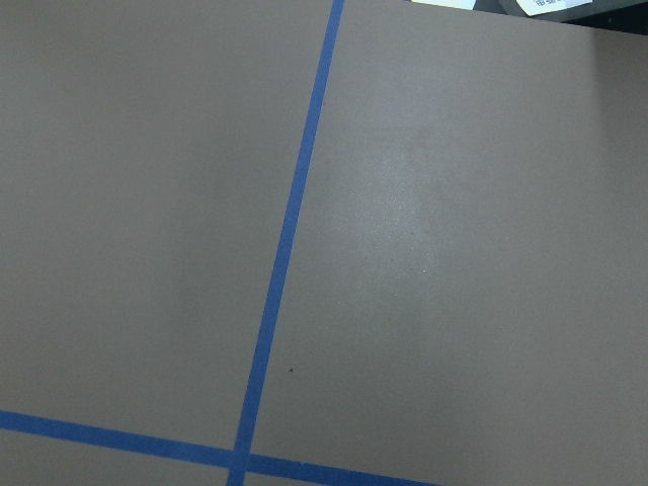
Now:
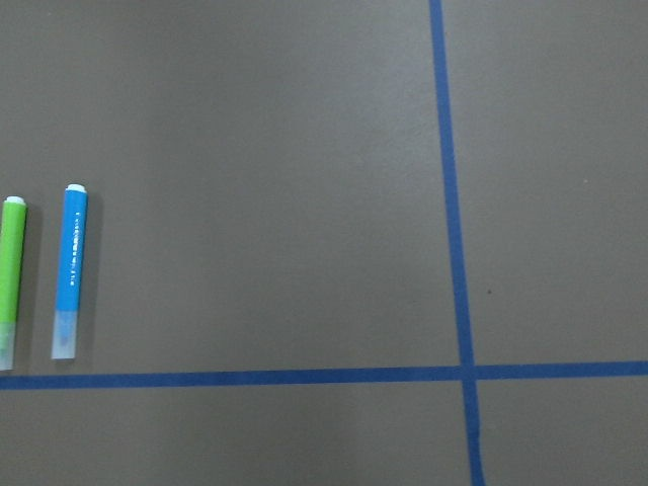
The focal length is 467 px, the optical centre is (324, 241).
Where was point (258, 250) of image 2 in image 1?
out of view
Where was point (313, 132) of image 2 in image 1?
out of view
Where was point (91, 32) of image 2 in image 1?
out of view
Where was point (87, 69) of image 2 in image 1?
out of view
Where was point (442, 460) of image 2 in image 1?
out of view
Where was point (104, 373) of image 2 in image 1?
out of view
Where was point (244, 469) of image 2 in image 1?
out of view
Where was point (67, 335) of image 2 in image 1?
out of view
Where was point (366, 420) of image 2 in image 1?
out of view
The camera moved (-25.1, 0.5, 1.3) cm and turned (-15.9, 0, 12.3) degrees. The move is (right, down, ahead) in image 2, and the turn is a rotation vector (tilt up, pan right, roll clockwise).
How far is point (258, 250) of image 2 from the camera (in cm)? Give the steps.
Match in image 1: out of view, so can't triangulate
Depth ≈ 30.4 cm
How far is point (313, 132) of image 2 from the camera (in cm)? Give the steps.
Match in image 1: out of view, so can't triangulate
Depth ≈ 31.3 cm
